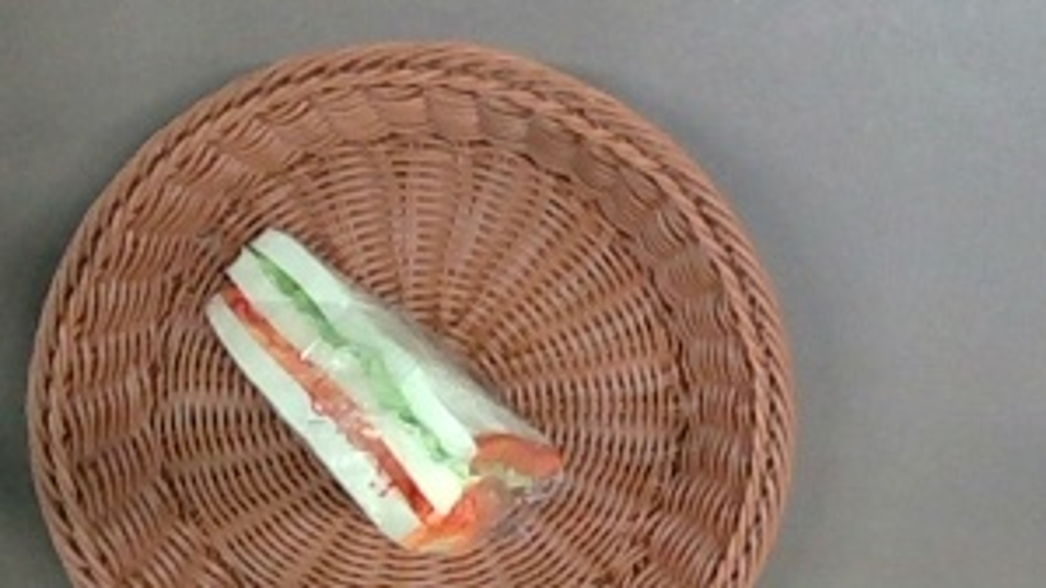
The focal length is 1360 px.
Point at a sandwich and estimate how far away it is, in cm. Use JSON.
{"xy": [386, 411], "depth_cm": 46.6}
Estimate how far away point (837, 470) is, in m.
0.59
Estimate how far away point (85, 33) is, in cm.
54.7
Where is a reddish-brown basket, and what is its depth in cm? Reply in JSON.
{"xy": [456, 176], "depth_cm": 54.4}
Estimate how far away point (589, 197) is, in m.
0.55
